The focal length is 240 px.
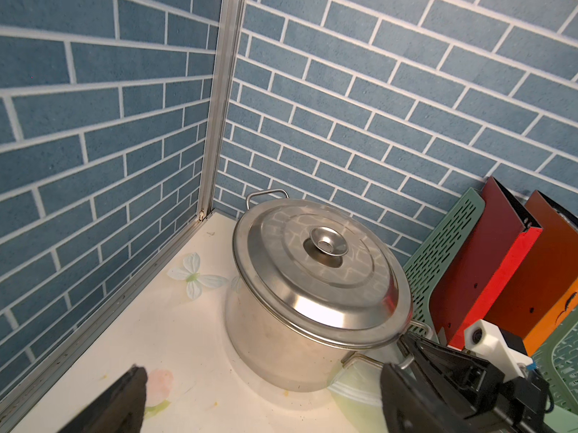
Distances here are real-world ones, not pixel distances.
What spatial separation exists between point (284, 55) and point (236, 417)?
588 millimetres

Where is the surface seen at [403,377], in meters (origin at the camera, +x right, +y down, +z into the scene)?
(0.037, 0.050, 0.082)

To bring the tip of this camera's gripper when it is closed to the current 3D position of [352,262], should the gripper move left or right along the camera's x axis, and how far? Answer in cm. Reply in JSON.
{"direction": "right", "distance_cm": 9.8}

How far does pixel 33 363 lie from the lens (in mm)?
294

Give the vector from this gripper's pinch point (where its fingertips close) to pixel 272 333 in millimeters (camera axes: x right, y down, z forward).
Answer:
(-12, 83, 208)

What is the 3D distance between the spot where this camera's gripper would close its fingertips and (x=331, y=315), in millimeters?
209

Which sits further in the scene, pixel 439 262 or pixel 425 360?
pixel 439 262

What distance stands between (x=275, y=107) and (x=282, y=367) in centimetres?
47.1

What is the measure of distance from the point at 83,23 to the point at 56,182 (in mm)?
155

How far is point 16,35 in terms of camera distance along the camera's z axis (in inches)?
7.17

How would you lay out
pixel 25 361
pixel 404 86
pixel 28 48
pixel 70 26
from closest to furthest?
1. pixel 28 48
2. pixel 70 26
3. pixel 25 361
4. pixel 404 86

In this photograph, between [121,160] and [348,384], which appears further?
[348,384]

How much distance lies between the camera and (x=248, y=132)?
1.911 feet

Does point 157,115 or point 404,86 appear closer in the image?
point 157,115

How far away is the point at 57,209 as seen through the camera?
0.850 ft

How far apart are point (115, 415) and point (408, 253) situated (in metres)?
0.666

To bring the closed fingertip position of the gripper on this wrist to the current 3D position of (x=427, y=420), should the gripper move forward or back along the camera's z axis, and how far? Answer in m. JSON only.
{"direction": "back", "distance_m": 0.025}

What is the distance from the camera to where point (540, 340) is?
0.378 metres

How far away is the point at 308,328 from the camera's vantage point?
272 mm

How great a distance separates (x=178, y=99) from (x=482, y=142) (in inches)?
22.02

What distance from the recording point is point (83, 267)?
0.329 meters

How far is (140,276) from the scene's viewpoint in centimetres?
46.2

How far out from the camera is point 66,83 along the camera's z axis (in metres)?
0.230

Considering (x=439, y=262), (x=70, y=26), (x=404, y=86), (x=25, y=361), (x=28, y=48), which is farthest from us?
(x=439, y=262)

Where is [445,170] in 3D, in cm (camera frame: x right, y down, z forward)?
(31.2, -8.5, 53.5)

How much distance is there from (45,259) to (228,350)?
277 millimetres

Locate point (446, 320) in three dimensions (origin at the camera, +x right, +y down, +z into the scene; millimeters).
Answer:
(271, 172, 444)
